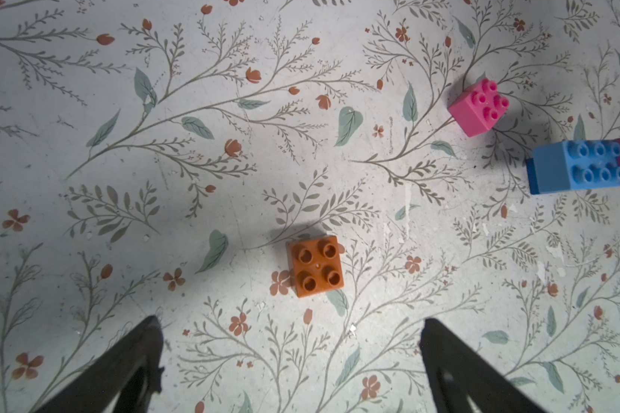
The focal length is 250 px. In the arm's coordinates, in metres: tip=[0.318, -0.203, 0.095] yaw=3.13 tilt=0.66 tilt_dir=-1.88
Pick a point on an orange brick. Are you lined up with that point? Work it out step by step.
Orange brick: pixel (315, 266)
Where the gripper would land, going straight down: (273, 287)
Error right in the picture ≈ 0.024 m
Error up in the picture ≈ 0.015 m
Picture right, in the arm's axes = (cos(yaw), sin(yaw)) = (cos(3.13), sin(3.13)) = (-1.000, 0.012)
Picture up, in the arm's axes = (-sin(yaw), cos(yaw)) = (-0.012, -1.000)
Move = error right * picture right + error up * picture up = 0.024 * (-1.000, 0.012) + 0.015 * (-0.012, -1.000) = (-0.024, -0.015) m
New position = tip + move = (0.318, -0.203) + (-0.024, -0.015) = (0.294, -0.218) m
Length of the move = sqrt((-0.024)^2 + (-0.015)^2) = 0.028 m
Lined up (within 0.02 m)? 0.028 >= 0.02, so no
